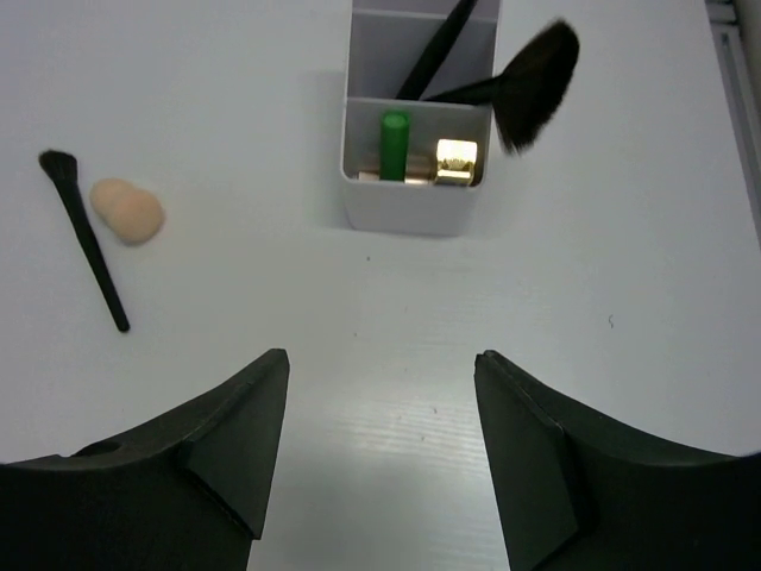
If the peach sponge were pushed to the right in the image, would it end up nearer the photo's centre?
yes
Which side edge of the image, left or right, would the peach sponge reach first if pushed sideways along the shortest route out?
left
